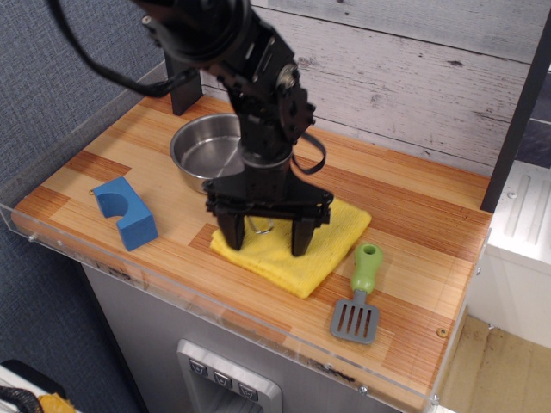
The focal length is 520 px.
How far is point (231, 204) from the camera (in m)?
0.425
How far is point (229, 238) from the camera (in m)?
0.444
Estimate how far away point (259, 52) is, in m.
0.293
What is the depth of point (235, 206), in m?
0.424
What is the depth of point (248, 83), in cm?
29.4
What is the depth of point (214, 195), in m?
0.424
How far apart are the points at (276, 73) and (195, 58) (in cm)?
7.0
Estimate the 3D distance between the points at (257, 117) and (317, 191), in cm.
9.0
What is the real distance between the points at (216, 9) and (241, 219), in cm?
23.6
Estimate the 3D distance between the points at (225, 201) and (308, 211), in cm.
6.7
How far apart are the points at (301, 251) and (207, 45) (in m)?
0.231
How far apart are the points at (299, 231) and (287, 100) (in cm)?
12.6
